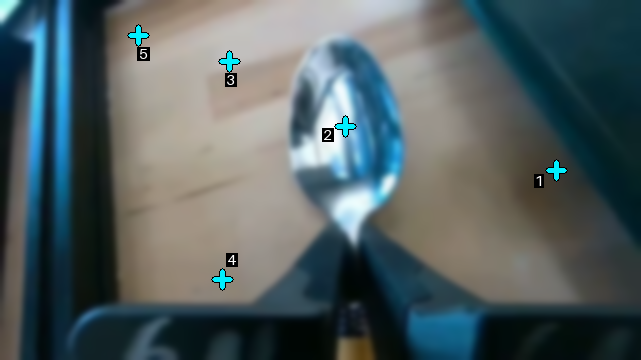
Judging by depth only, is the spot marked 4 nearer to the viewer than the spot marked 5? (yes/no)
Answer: yes
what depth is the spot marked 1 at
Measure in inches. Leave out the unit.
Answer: 4.2
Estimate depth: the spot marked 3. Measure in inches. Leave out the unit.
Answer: 6.0
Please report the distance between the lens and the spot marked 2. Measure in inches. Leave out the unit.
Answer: 4.5
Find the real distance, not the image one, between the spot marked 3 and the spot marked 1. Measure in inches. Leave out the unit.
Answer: 5.5
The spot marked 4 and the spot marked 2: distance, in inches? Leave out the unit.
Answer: 2.9
